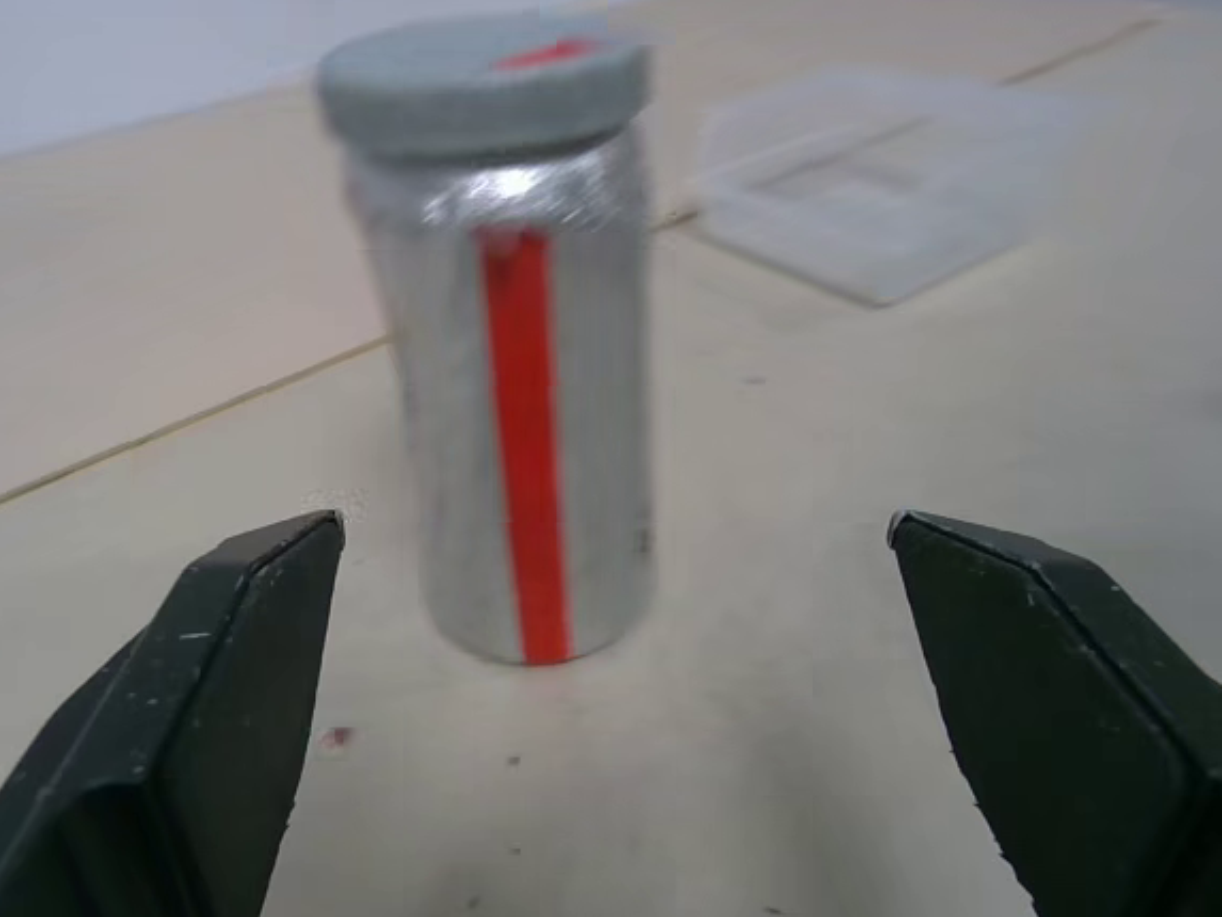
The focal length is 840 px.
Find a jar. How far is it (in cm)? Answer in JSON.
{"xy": [521, 384], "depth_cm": 12.8}
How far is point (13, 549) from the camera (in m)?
0.20
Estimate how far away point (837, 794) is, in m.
0.14
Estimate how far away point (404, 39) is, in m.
0.12
